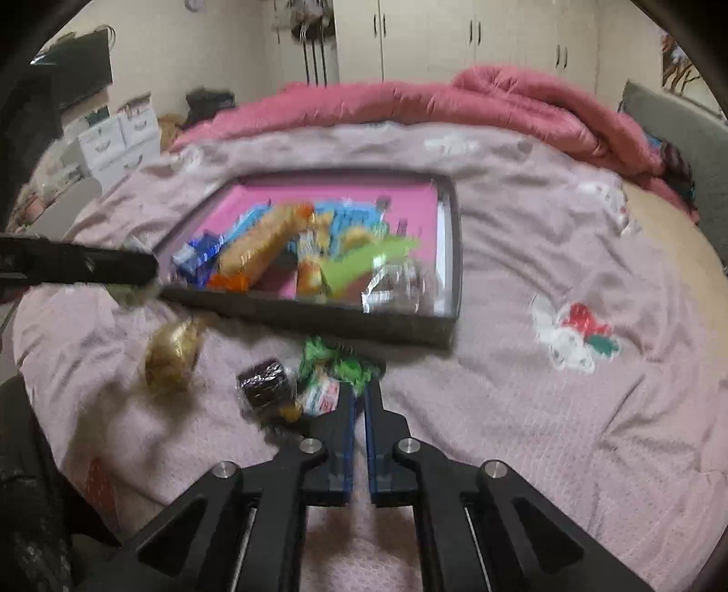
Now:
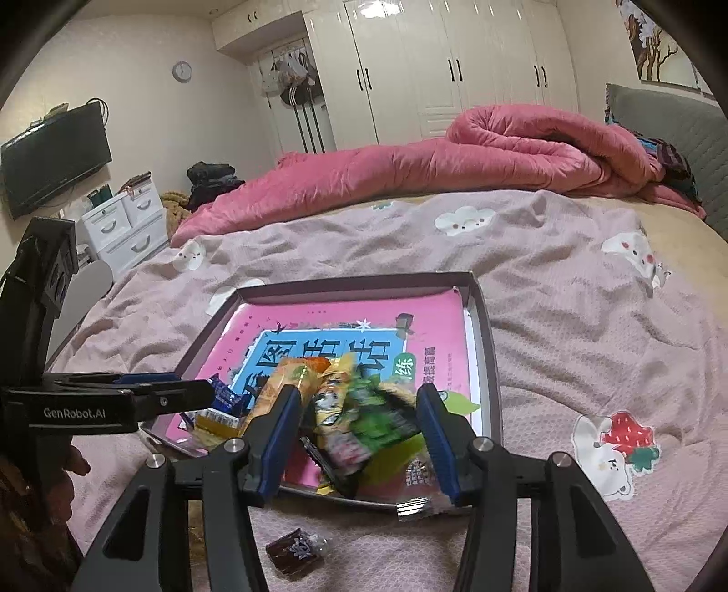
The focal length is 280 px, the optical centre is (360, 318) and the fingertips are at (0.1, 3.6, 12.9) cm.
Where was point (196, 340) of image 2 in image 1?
[189, 214]
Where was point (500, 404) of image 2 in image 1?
[462, 265]
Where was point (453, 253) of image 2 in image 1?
[436, 162]
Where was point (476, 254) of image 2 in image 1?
[456, 165]
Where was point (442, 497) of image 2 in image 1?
[404, 296]
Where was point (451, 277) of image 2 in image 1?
[430, 176]
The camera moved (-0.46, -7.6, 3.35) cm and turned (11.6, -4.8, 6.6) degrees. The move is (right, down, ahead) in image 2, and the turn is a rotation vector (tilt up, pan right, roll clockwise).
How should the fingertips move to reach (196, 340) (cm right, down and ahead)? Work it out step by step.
In image 1: (189, 214)
Lens distortion: too large to triangulate
Depth ≈ 28.6 cm
Right of the camera ≈ -19.2 cm
Down from the camera ≈ 2.6 cm
Offset = (right, down, depth) - fingertips = (-19.2, 2.6, 28.6) - (0.1, 3.6, 12.9) = (-19.3, -1.0, 15.7) cm
Would the fingertips close on that exact spot? no
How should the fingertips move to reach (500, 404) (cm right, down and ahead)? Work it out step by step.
In image 1: (462, 265)
Lens distortion: too large to triangulate
Depth ≈ 15.7 cm
Right of the camera ≈ 8.9 cm
Down from the camera ≈ 5.5 cm
Offset = (right, down, depth) - fingertips = (8.9, 5.5, 15.7) - (0.1, 3.6, 12.9) = (8.8, 1.9, 2.8) cm
Would the fingertips close on that exact spot? no
